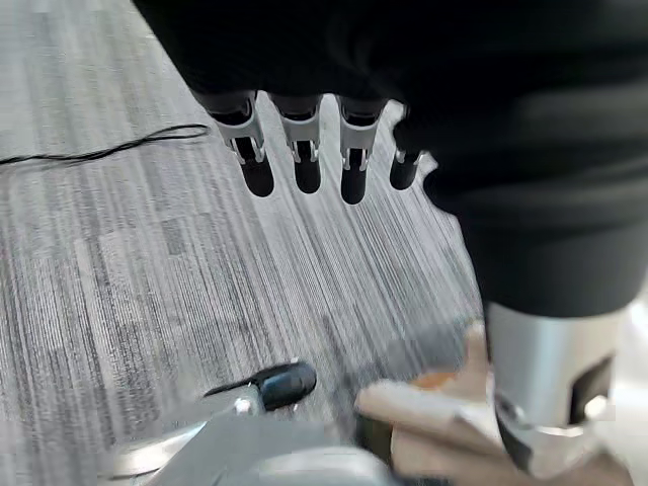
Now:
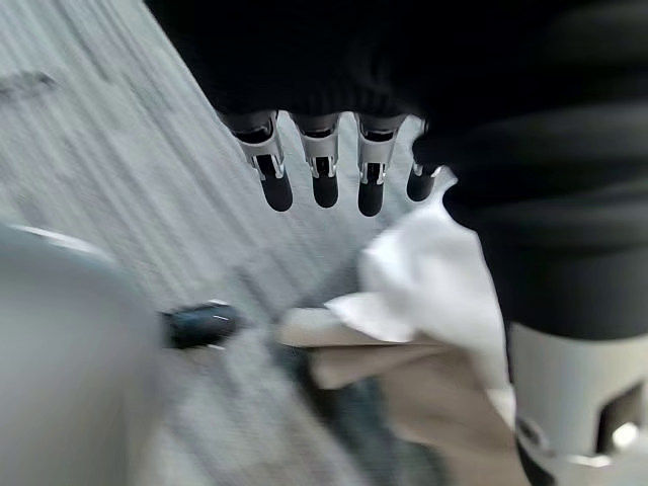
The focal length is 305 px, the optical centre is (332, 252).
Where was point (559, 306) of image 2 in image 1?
on the gripper
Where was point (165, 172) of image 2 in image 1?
[306, 244]
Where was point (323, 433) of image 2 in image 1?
out of view
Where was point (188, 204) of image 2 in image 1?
[318, 276]
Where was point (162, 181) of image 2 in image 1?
[301, 252]
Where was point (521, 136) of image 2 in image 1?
on the gripper
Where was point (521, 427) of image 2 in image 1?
on the gripper
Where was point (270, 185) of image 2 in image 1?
on the gripper
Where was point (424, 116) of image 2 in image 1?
on the gripper
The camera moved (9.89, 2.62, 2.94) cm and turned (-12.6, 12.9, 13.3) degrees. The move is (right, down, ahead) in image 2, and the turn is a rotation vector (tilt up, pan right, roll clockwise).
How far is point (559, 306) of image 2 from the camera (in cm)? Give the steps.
Same point in image 1: it moves with the camera, so can't triangulate
Depth by eye ≈ 6.2 cm
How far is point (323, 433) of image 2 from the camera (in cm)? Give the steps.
Same point in image 1: out of view, so can't triangulate
Depth by eye ≈ 55.2 cm
